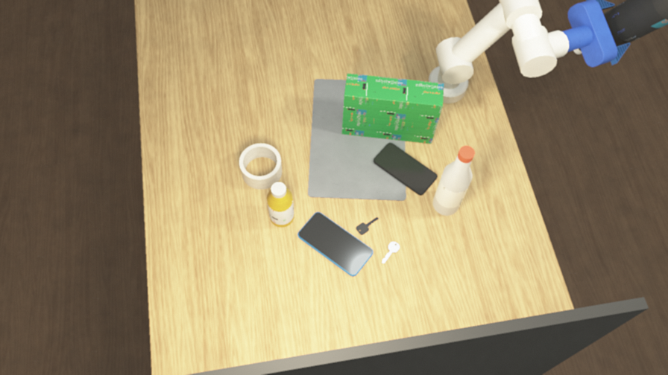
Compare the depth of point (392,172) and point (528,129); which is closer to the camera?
point (392,172)
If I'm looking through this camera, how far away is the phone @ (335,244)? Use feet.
4.6ft
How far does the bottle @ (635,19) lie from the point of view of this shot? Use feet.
4.5ft
